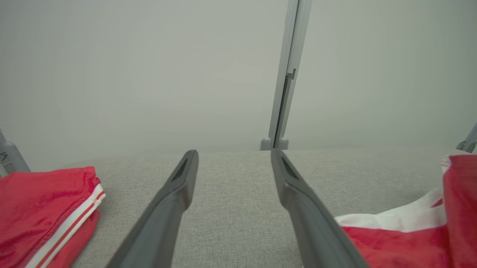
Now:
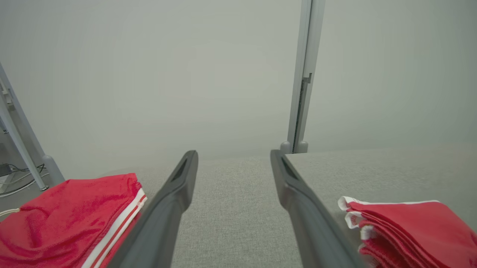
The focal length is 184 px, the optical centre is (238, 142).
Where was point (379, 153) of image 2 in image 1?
[356, 153]
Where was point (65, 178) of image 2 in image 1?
[29, 168]
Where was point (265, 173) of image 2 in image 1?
[240, 170]
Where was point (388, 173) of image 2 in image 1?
[362, 173]
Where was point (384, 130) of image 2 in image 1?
[362, 130]
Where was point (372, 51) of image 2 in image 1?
[356, 51]
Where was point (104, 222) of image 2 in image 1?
[51, 222]
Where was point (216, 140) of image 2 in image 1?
[195, 133]
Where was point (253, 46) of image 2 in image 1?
[238, 36]
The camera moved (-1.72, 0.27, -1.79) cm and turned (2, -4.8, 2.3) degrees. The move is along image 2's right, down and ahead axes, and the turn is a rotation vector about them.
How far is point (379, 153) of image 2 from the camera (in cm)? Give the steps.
Match in image 1: (356, 153)
Lens distortion: small
With the camera's turn undone = (356, 153) rotated by (-2, 4.8, -2.3) degrees = (380, 155)
Shift in y = 155 - 153 = 2 px, too small to triangulate
Depth: about 41.6 cm
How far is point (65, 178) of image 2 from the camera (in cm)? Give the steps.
Match in image 1: (29, 168)
Lens distortion: too large to triangulate
Depth: about 76.3 cm
